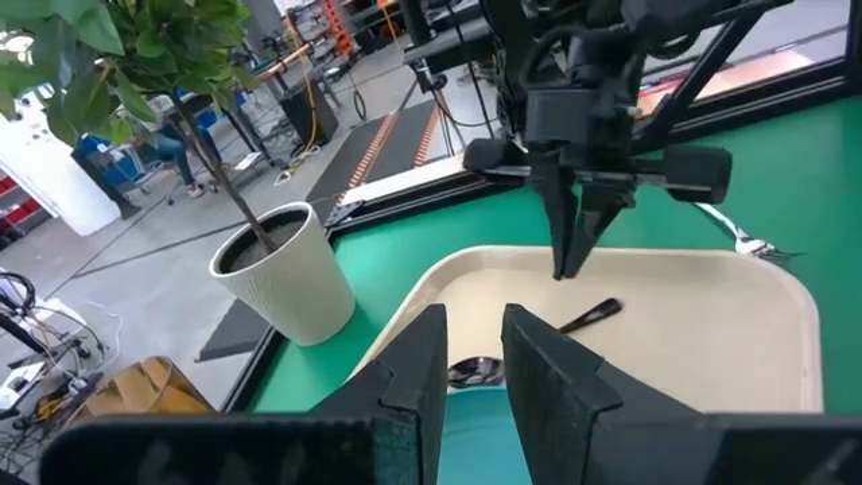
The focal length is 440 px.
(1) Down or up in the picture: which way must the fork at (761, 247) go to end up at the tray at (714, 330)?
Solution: down
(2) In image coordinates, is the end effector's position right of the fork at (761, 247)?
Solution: nope
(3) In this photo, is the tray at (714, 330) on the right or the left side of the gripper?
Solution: right
